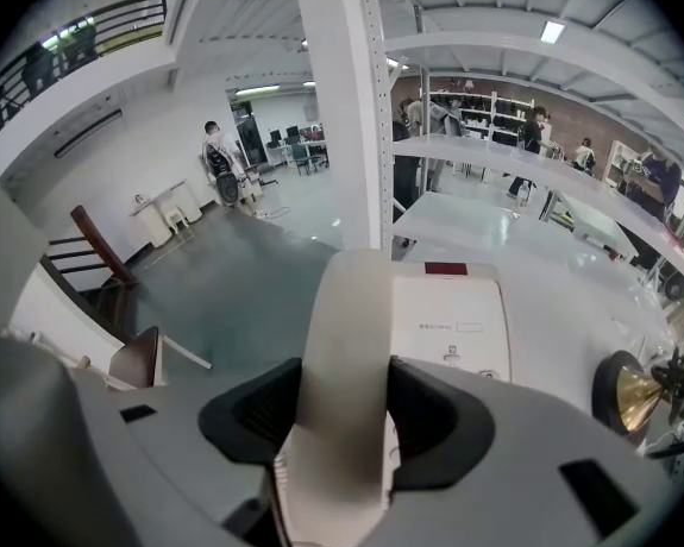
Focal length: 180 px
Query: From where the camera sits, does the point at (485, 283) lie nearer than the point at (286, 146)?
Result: Yes.
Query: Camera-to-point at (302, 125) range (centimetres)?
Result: The estimated depth of the point at (302, 125) from the camera is 519 cm.
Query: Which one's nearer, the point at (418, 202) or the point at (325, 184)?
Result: The point at (418, 202) and the point at (325, 184) differ in depth, and the closer of them is the point at (418, 202).
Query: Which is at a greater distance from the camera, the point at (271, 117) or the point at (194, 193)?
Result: Ranking the point at (271, 117) and the point at (194, 193) by depth, the farther comes out as the point at (271, 117).
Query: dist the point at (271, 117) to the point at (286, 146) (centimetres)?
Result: The Euclidean distance from the point at (271, 117) to the point at (286, 146) measures 111 cm.
